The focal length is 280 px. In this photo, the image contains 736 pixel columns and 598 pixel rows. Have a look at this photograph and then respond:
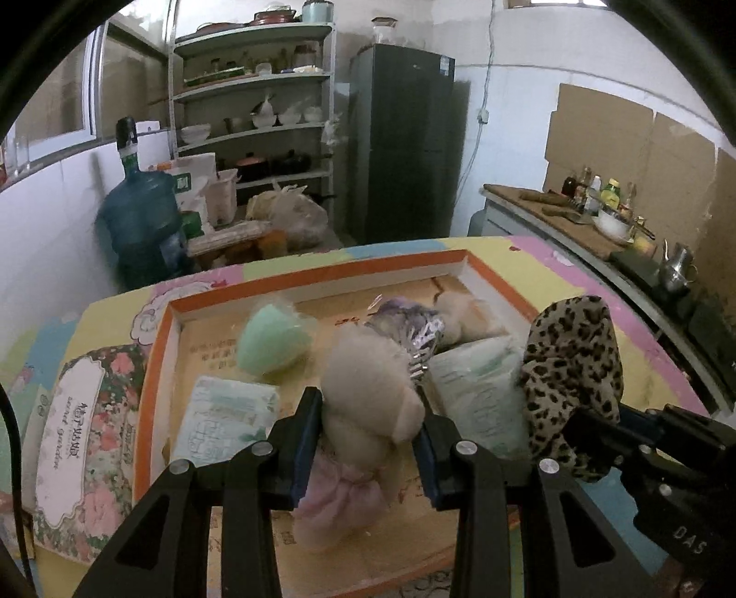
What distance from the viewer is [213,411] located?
132 mm

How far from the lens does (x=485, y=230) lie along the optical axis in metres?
1.064

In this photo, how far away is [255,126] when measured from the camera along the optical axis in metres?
1.313

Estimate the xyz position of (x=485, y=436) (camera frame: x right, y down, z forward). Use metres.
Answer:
(0.059, 0.057, 0.123)

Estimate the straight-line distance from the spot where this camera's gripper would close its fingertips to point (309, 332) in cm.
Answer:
7.1

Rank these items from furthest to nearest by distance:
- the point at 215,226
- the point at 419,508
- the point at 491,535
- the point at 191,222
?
the point at 215,226
the point at 191,222
the point at 419,508
the point at 491,535

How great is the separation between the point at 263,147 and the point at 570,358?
2032 mm

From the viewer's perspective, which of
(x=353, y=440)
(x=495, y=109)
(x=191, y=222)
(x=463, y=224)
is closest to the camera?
(x=353, y=440)

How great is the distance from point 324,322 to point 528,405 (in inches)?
6.52

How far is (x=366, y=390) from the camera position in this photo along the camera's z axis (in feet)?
0.323

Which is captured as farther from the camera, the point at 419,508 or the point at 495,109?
the point at 495,109

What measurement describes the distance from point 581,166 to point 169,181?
167.2 cm

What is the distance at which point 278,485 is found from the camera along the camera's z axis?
2.68 inches

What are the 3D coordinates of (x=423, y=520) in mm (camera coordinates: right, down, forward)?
(31, 105, 119)

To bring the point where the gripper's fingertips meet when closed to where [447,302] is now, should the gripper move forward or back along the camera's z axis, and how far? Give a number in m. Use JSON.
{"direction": "forward", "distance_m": 0.059}

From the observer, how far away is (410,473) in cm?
14.0

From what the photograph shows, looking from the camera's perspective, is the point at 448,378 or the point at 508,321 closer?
the point at 448,378

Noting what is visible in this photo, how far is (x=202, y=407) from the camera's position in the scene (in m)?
0.133

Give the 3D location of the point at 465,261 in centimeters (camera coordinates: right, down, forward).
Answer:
(10.6, -6.3, 28.2)

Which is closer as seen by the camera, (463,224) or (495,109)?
(495,109)

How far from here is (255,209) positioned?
1003 millimetres

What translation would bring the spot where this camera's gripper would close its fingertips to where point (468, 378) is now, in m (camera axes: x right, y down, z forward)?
(0.053, -0.005, 0.007)

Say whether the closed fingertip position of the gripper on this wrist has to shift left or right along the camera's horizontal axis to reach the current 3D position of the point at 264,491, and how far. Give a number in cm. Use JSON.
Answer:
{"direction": "left", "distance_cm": 2.8}

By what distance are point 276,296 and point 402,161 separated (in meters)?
1.696

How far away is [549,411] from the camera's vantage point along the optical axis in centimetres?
10.4

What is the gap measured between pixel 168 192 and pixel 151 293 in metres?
0.610

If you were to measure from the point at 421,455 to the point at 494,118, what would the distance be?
1950mm
